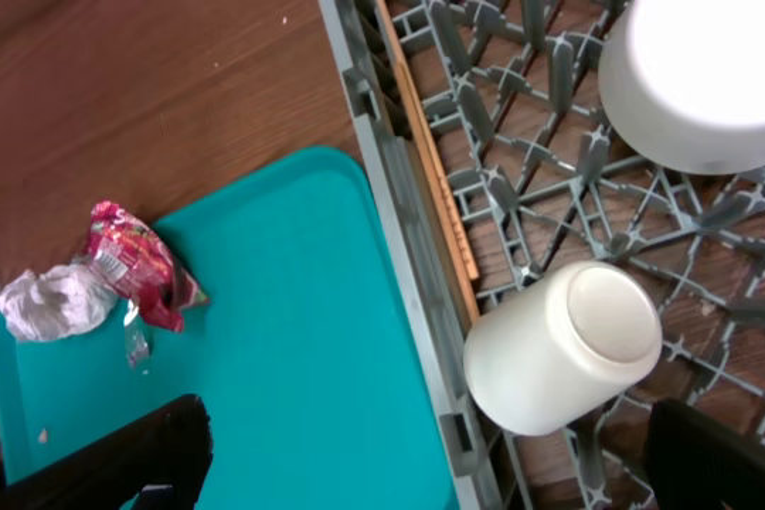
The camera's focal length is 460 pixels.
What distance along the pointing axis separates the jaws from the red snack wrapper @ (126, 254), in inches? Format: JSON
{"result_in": 10.7}

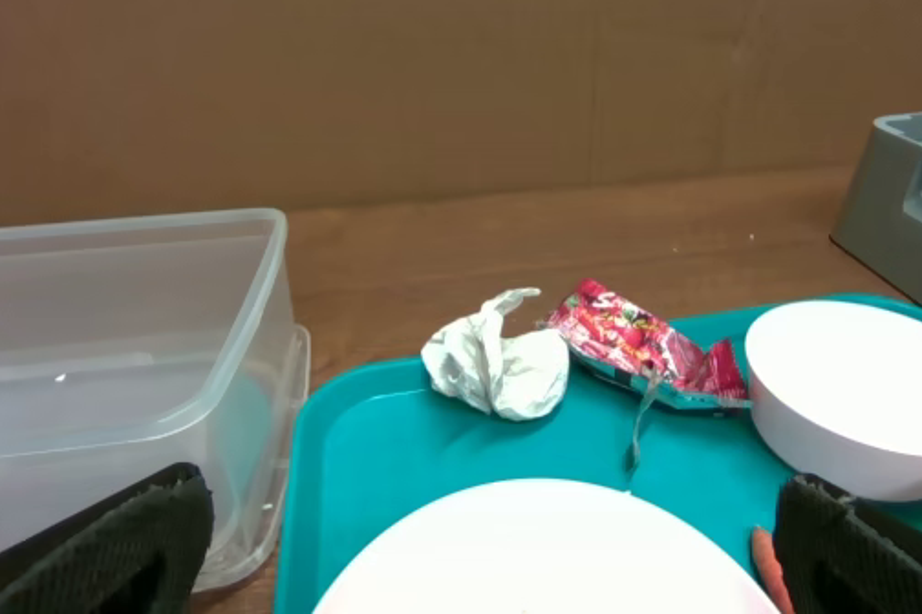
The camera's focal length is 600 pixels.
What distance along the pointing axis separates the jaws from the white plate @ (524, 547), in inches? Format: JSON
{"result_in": 4.5}

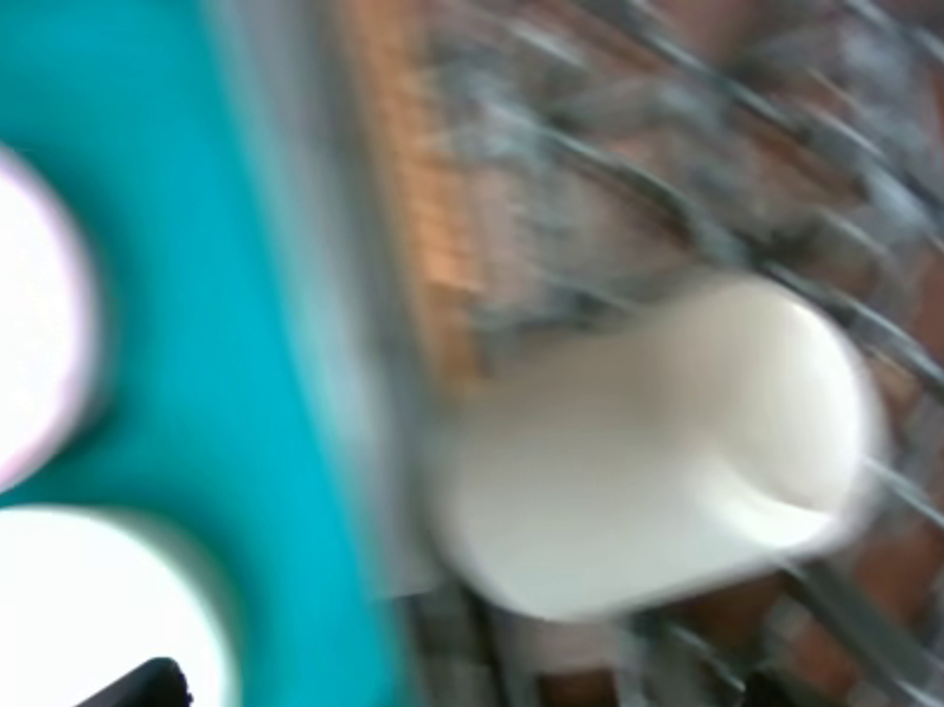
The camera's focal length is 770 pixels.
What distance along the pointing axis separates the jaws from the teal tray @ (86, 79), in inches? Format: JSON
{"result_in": 8.3}

